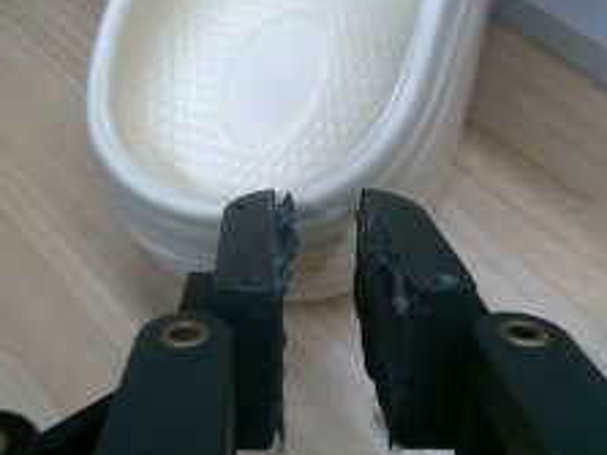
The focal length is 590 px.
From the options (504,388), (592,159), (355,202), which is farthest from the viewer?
(592,159)

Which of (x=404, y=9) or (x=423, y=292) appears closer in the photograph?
(x=423, y=292)

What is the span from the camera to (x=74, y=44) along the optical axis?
194 millimetres

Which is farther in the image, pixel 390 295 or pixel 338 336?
pixel 338 336

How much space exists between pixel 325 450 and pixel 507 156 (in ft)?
0.314

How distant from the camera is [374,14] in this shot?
0.183 meters

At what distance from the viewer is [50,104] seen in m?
0.184

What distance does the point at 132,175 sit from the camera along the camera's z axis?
12.5cm

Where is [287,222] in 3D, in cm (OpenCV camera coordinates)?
(-0.3, -0.1, 9.7)

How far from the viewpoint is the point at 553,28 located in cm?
18.2

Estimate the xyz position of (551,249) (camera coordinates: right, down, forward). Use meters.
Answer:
(0.065, 0.006, 0.160)

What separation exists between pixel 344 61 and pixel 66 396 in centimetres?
12.1

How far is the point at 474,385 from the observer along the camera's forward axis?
7.1 cm

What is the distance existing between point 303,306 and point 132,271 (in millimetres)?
48

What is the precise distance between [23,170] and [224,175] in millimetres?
65

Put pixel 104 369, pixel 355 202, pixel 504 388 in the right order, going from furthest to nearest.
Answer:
pixel 104 369 → pixel 355 202 → pixel 504 388

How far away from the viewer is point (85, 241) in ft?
0.539

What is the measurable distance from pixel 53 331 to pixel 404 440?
109 millimetres

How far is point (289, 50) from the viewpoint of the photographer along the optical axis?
17.9 cm

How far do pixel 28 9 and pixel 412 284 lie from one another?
0.621 ft

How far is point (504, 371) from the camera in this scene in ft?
0.211

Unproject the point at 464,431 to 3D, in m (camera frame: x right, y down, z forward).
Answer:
(0.020, 0.025, 0.076)
